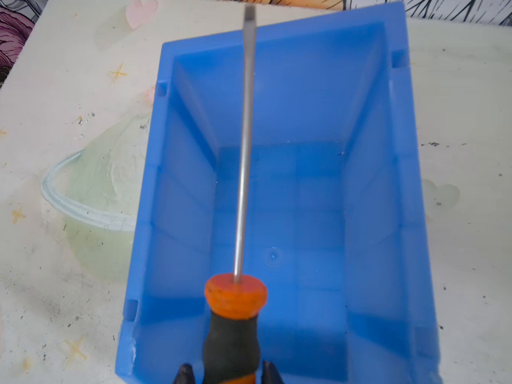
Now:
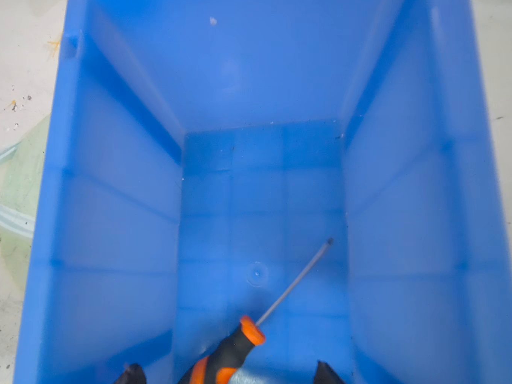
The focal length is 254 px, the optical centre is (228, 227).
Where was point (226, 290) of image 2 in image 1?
[249, 267]
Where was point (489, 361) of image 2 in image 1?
[410, 274]
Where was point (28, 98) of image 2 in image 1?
[92, 115]
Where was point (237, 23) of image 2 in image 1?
[270, 76]
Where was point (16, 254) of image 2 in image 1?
[79, 236]
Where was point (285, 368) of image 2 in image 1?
[294, 327]
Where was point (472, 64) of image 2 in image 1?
[409, 114]
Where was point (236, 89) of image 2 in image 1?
[264, 116]
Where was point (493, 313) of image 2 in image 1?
[414, 249]
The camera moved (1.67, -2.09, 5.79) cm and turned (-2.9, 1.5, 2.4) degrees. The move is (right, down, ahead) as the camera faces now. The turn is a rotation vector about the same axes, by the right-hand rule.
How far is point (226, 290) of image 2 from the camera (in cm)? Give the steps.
Match in image 1: (249, 267)
Lens distortion: small
Without the rotation = (249, 267) rotated by (2.9, -1.5, -2.4) degrees = (244, 253)
Parallax in y = 253 - 290 = -37 px
Pixels from centre = 253 - 227 = 26 px
Depth = (focal length × move down - pixels from centre × move ahead) / parallax = (254 × (-2.09) - 26 × 5.79) / (-37) = (-530.86 - 150.54) / (-37) = -681.4 / (-37) = 18.4 cm
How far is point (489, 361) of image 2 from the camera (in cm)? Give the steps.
Match in image 1: (410, 274)
Lens distortion: small, but non-square pixels can throw off triangulation
Depth by eye ≈ 6.5 cm
